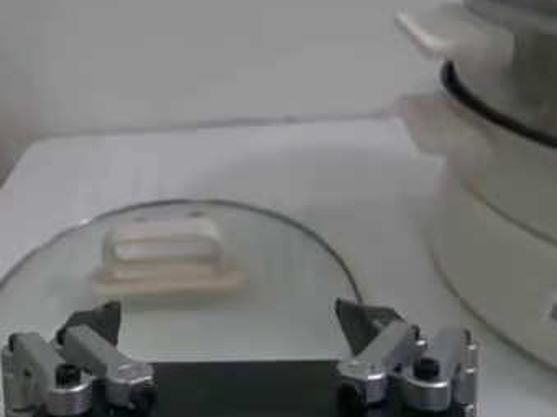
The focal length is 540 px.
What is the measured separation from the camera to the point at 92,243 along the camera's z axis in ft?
1.522

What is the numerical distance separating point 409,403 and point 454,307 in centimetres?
26.5

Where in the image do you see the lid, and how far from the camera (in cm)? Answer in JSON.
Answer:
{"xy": [165, 255], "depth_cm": 38.5}

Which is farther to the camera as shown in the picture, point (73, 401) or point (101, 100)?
point (101, 100)

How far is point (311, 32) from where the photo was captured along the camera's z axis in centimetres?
64.6

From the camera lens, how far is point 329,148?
24.90 inches

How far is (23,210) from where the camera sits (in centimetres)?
51.8

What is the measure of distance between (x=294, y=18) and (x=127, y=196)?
290mm

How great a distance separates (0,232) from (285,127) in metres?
0.358

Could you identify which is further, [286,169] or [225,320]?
[286,169]

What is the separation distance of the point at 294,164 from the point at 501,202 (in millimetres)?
284

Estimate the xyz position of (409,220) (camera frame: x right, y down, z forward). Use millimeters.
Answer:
(115, 10, 506)

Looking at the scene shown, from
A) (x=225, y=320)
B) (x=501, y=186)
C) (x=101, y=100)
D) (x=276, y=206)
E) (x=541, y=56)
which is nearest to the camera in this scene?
(x=541, y=56)

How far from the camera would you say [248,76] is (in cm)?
66.5

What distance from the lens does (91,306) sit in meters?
0.398

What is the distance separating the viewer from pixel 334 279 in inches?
16.86

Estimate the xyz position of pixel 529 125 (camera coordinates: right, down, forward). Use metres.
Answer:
(0.135, -0.046, 0.313)

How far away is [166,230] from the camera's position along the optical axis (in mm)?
373
